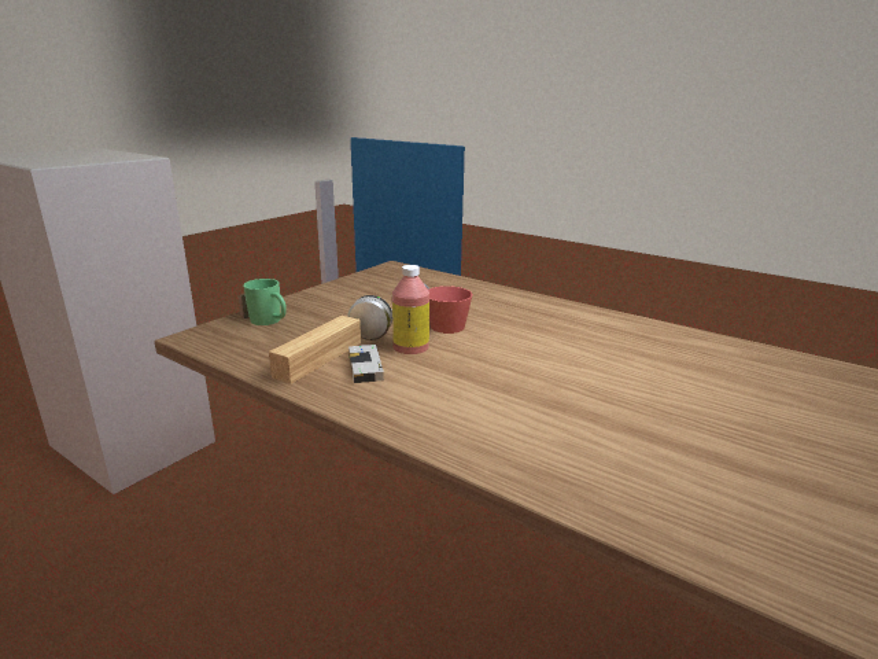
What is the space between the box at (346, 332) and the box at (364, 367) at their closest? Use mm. 13 millimeters
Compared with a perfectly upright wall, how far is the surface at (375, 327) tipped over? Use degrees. 0 deg
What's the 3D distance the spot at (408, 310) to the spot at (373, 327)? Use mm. 107 millimeters
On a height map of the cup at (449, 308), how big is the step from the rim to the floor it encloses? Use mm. 71 millimeters
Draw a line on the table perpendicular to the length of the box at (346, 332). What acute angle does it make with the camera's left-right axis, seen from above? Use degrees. 29 deg
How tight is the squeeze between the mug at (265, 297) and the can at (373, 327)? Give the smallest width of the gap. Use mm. 137 millimeters
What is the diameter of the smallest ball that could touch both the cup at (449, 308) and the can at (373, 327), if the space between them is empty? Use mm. 77 millimeters
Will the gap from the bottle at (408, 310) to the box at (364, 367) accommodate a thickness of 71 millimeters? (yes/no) no
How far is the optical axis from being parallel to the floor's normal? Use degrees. 67 deg
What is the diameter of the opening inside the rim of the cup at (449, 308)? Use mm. 95 millimeters
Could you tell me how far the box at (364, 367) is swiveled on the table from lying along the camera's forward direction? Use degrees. 13 deg
